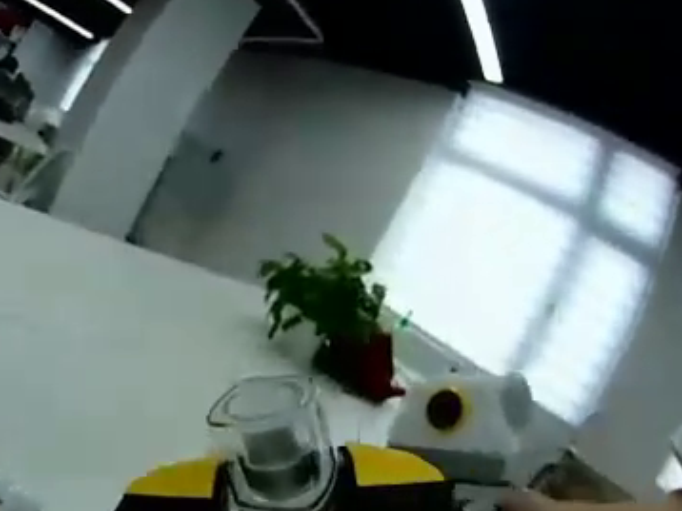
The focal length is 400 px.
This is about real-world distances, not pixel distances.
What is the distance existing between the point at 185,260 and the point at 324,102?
5.901 feet

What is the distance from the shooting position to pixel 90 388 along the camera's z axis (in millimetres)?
439

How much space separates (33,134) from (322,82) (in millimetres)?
2388

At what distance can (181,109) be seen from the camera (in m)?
2.810

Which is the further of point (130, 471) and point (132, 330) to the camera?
point (132, 330)

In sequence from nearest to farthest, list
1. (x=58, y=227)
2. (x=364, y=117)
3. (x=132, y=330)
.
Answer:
(x=132, y=330) < (x=58, y=227) < (x=364, y=117)

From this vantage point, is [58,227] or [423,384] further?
[58,227]

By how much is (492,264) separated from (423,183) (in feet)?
2.373

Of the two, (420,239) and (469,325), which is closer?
(469,325)

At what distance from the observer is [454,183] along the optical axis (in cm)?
266.0

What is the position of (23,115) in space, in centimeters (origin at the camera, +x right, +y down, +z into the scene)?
(-276.3, -129.8, 262.4)

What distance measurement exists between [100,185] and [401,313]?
2317mm

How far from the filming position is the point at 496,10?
2140 millimetres

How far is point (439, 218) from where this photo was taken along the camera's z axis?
104.36 inches

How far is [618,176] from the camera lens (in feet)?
7.218

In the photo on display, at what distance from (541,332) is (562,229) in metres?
0.654

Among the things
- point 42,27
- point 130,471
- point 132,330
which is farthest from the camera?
point 42,27

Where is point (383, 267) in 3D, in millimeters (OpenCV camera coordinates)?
(289, 82, 2712)

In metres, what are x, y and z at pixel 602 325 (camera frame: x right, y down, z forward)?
(1.628, 0.405, 2.079)

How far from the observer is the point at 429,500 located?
78 mm

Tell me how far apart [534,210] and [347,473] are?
8.743 feet

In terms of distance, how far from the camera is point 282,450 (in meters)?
0.091

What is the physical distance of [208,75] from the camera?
284.0cm
